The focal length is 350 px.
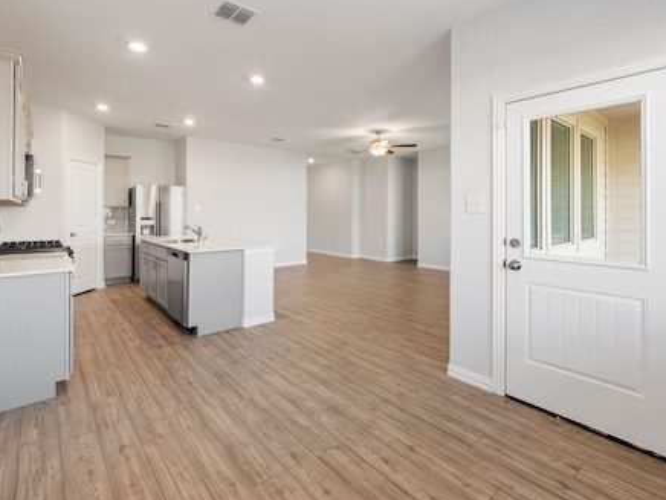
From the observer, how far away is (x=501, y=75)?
261cm

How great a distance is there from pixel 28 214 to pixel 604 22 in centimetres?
645

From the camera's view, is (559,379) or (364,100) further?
(364,100)

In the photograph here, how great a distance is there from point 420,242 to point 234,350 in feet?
21.9

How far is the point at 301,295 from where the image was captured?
5.66 m

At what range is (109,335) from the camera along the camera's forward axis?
3547mm

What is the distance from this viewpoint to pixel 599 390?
2.42 m

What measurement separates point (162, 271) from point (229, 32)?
2856mm

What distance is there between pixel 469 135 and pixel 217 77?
2730mm

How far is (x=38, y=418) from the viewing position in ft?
7.00

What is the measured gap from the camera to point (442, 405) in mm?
2631

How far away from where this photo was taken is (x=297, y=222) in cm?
865

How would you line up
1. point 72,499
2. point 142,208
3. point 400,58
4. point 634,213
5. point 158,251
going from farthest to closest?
1. point 142,208
2. point 158,251
3. point 400,58
4. point 634,213
5. point 72,499

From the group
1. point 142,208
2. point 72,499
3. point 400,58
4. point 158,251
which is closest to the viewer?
point 72,499

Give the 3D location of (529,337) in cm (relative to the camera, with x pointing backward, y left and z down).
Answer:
(-267, -131, 57)

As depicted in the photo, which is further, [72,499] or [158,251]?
[158,251]

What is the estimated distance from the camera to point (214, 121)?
217 inches

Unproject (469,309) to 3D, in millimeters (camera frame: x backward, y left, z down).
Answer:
(-2940, -1021, 437)

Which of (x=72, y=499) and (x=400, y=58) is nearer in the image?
(x=72, y=499)

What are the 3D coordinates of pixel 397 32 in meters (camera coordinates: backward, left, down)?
(-2.94, -0.53, -1.86)

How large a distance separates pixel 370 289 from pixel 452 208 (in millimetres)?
3472

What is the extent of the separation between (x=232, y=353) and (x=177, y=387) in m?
0.71

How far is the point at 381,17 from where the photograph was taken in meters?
2.69
